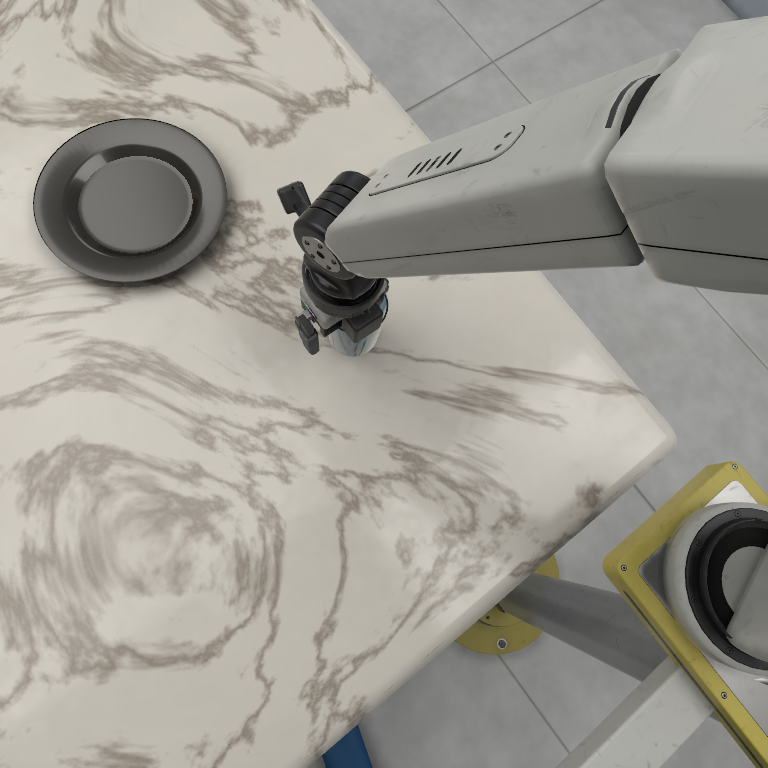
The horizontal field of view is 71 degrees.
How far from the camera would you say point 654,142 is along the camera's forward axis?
15.5 cm

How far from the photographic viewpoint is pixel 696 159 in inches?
5.67

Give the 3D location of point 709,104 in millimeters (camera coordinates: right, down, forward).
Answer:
(94, -81, 154)

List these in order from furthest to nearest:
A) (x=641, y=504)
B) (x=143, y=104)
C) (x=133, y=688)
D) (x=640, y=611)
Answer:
(x=641, y=504) > (x=143, y=104) > (x=133, y=688) > (x=640, y=611)

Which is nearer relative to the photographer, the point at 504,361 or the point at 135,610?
the point at 135,610

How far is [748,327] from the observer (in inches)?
66.64

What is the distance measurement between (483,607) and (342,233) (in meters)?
0.44

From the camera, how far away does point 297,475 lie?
23.09 inches

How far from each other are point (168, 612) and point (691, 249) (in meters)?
0.56

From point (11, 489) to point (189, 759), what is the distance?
12.75 inches

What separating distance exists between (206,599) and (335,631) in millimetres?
136

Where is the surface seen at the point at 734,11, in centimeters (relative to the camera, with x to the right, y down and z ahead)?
(133.1, -141.5, 202.8)

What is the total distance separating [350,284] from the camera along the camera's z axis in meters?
0.41

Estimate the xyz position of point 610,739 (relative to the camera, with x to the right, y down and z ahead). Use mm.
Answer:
(188, 295, 443)

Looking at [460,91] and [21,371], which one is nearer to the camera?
[21,371]

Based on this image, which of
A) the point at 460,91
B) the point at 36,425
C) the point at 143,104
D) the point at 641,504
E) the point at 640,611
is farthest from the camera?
the point at 460,91

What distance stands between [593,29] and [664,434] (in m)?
1.93

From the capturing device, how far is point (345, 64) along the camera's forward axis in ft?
2.40

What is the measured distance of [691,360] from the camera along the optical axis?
5.396 ft

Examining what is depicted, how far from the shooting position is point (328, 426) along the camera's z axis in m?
0.60

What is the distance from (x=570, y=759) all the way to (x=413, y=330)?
1.457ft

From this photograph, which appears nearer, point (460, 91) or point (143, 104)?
point (143, 104)

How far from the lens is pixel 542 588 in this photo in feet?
3.33
